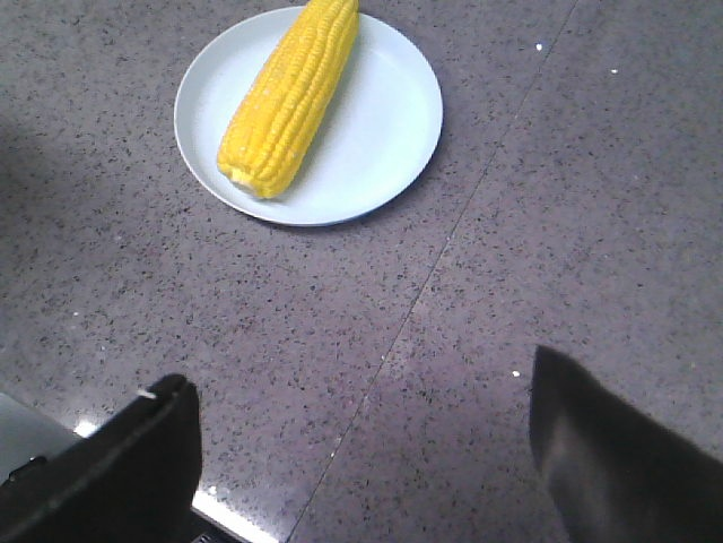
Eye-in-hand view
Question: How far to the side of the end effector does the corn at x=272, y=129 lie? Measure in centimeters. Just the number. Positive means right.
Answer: -5.8

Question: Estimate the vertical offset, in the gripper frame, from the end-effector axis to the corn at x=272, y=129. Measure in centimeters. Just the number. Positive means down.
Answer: -2.5

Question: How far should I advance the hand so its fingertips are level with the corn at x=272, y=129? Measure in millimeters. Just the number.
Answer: 252

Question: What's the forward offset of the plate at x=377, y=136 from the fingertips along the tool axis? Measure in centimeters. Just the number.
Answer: 30.4

